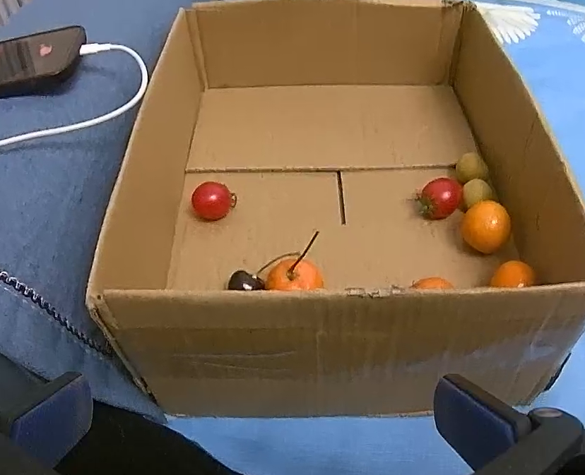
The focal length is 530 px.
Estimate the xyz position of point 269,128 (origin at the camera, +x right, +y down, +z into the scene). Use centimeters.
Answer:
(-2.2, -10.5, 49.7)

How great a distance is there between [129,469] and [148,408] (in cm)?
4.9

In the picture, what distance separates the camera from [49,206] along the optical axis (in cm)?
29.9

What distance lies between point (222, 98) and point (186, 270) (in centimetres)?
21.7

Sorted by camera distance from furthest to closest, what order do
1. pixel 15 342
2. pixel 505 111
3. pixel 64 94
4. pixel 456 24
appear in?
pixel 456 24, pixel 505 111, pixel 64 94, pixel 15 342

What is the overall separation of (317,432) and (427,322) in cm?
12.9

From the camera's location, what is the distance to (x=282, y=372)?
29.7 centimetres

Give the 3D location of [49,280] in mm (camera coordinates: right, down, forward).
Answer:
(-141, 25, 282)

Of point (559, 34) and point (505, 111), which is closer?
point (505, 111)

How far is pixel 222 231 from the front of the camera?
41.7 centimetres

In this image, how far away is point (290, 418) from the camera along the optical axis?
0.344 metres

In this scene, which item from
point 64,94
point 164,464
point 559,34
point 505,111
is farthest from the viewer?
point 559,34

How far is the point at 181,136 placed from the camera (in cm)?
44.9

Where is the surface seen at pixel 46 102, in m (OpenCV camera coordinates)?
(-0.173, -0.097, 0.335)

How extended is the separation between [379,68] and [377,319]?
344 mm

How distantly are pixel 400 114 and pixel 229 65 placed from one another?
181 mm

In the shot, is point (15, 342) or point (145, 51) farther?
point (145, 51)

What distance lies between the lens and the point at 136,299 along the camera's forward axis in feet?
0.827

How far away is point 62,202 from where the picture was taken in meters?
0.308

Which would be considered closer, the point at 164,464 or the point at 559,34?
the point at 164,464

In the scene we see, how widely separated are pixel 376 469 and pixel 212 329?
0.154 meters

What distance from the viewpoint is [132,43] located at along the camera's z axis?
0.421m

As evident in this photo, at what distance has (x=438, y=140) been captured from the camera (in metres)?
0.474
